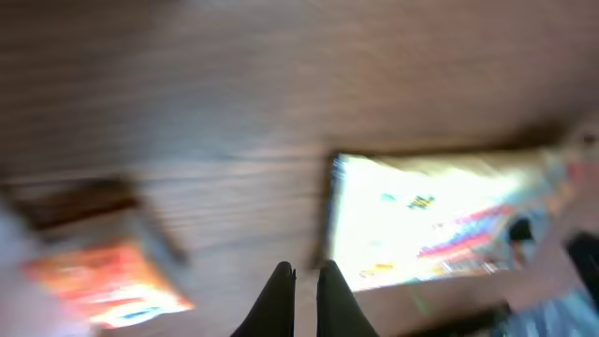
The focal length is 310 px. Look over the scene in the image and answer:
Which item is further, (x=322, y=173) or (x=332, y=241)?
(x=332, y=241)

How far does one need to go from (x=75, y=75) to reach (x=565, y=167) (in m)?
0.29

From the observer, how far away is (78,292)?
0.15 m

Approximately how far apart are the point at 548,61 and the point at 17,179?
0.974 ft

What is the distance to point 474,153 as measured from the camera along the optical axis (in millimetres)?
223

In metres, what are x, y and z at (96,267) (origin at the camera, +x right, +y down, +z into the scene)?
(-0.099, 0.048, 0.147)

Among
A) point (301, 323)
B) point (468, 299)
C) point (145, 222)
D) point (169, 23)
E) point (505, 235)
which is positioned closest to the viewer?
point (169, 23)

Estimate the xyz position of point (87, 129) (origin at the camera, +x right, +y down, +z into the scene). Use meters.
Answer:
(-0.094, -0.017, 0.132)

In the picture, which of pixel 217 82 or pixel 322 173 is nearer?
pixel 217 82

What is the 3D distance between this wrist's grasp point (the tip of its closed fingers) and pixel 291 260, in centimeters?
14.9

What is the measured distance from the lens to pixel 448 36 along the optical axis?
156 millimetres

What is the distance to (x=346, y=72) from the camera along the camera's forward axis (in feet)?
0.50

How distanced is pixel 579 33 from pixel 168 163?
0.25m

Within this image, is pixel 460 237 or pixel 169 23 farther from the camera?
pixel 460 237

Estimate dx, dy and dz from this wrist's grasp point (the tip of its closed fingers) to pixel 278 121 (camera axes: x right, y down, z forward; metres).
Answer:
(-0.011, -0.059, 0.063)

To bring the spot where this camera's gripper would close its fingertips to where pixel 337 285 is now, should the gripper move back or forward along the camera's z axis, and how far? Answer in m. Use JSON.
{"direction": "back", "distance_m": 0.020}

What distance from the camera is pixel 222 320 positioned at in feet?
0.87

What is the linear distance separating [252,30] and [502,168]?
181 millimetres

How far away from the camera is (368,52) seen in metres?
0.15

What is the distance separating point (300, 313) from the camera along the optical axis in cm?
29.7

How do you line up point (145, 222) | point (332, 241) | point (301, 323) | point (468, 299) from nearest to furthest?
point (145, 222) → point (332, 241) → point (301, 323) → point (468, 299)

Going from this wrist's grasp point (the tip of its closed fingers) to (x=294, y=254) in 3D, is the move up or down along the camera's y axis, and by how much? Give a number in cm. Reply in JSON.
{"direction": "down", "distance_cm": 3.2}

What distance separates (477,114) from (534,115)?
55 millimetres

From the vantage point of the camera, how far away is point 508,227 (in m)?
0.23

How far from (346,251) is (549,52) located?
0.18 meters

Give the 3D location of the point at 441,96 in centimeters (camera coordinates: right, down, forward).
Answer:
(8.4, -4.3, 18.0)

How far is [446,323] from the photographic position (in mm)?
462
